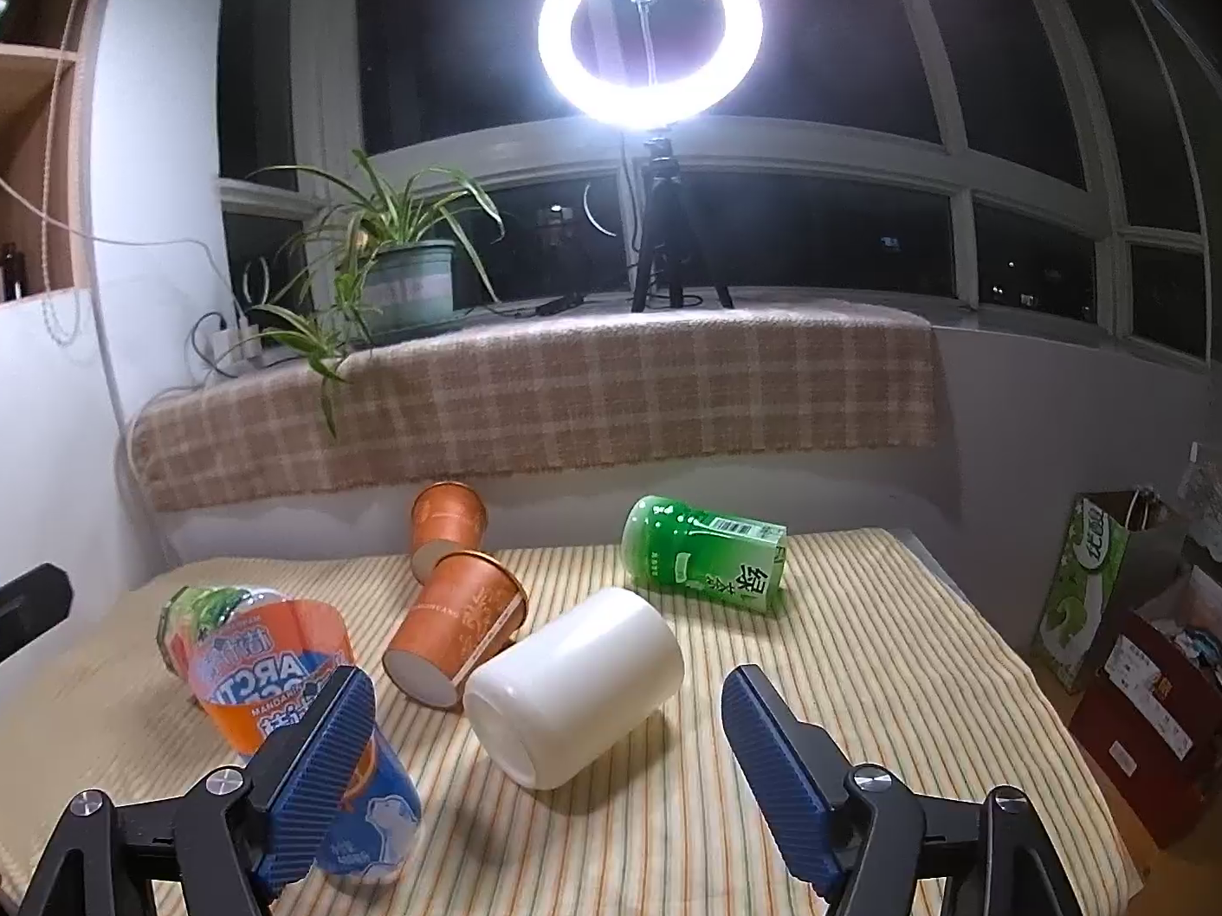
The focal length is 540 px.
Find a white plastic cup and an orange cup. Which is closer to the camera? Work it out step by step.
White plastic cup: pixel (551, 701), depth ≈ 22.3 cm
Orange cup: pixel (469, 608), depth ≈ 31.4 cm
Compare the depths: 22.3 < 31.4
Closer to the camera: white plastic cup
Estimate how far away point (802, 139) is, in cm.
89.0
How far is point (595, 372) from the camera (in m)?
0.454
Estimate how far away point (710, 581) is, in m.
0.362
